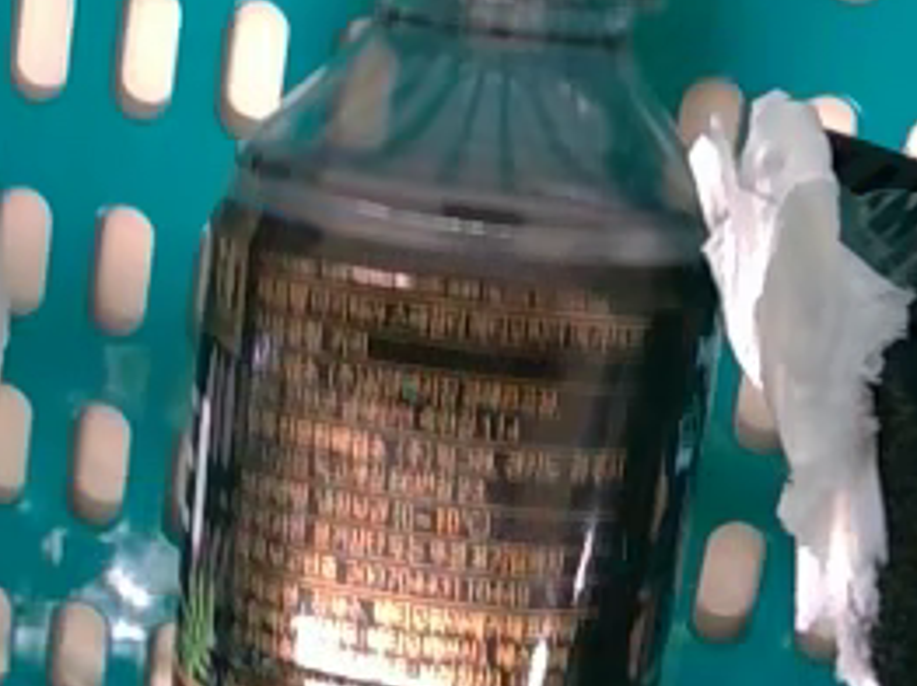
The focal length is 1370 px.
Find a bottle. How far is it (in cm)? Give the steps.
Position in the image: (453, 362)
Opposite edges: (196, 417), (695, 457)
Size in pixels = sqrt((695 - 196)**2 + (457 - 417)**2) = 501 px
Real size ~ 6.1 cm
Depth = focal length * real size / size in pixels = 1370 * 6.1 / 501 = 16.7 cm
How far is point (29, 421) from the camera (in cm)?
23.9
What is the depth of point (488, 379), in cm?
15.4
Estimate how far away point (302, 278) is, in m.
0.155
